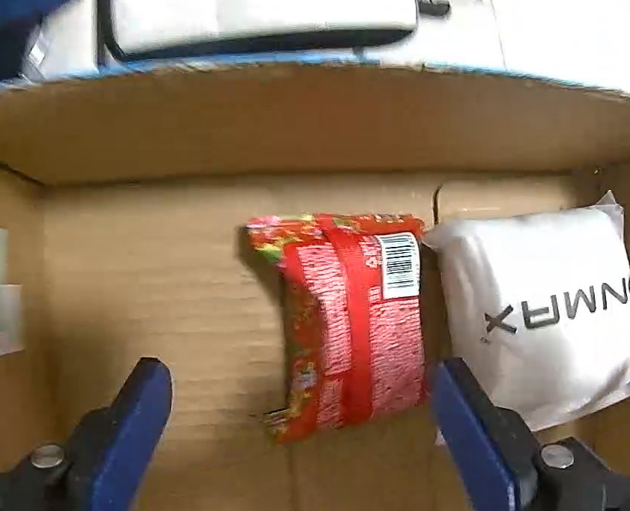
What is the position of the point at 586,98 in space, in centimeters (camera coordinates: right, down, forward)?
(9.5, -5.4, 13.3)

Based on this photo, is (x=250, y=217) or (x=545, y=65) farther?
(x=545, y=65)

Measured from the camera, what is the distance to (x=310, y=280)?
0.188 metres

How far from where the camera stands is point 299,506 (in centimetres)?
22.1

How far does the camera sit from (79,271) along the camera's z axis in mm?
203

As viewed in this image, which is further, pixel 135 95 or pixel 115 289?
pixel 115 289

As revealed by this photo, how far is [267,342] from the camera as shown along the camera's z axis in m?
0.218

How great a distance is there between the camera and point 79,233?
0.666 feet

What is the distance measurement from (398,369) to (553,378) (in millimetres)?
72

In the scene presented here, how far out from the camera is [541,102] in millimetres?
139

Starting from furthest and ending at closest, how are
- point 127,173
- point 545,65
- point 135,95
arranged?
point 545,65 > point 127,173 > point 135,95

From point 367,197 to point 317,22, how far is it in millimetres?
411

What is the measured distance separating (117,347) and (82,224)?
0.063m

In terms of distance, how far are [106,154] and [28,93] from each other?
6.1cm

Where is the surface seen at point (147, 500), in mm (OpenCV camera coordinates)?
(-88, 131, 208)

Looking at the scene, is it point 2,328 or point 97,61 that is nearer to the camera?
point 2,328

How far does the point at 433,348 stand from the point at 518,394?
4.8 centimetres

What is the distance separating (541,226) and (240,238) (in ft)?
0.462

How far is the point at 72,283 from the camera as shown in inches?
7.97

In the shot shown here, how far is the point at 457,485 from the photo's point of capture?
9.25 inches

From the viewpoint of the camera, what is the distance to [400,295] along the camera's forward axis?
19.5 centimetres

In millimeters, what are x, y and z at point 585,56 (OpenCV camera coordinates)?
(786, -564, 1070)

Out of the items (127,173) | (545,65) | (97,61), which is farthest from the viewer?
(545,65)
